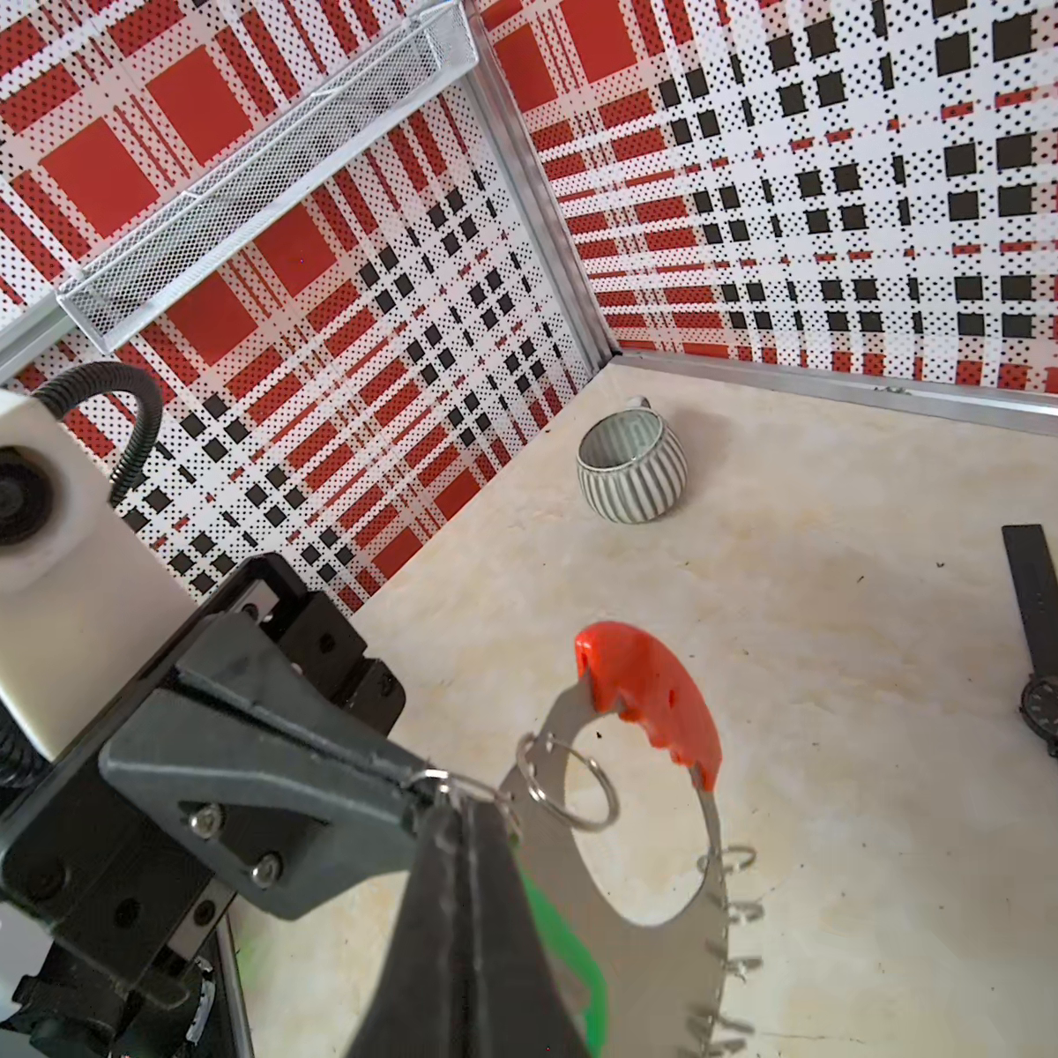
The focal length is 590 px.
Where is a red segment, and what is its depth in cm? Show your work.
Location: (95, 170)
Edge pixels: (72, 200), (130, 156)
Size in pixels = sqrt((130 - 72)**2 + (200 - 156)**2) = 73 px
Real size ~ 6.6 cm
Distance from the camera = focal length * real size / size in pixels = 590 * 6.6 / 73 = 53.3 cm
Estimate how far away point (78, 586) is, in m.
0.145
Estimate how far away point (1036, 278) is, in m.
0.440
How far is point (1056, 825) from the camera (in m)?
0.300
